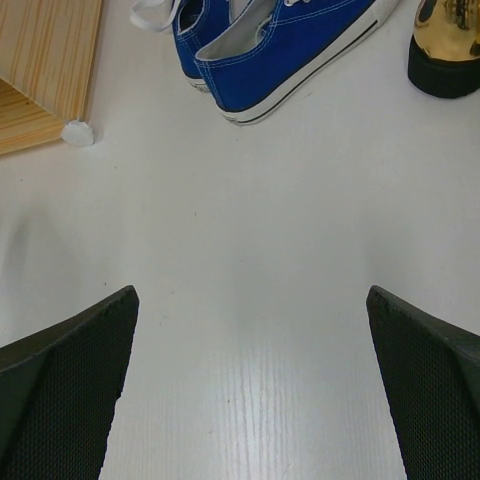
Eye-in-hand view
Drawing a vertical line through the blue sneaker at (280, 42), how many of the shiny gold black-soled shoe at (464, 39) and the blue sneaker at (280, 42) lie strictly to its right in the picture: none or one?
one
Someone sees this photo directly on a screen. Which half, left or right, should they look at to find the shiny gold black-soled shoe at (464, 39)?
right
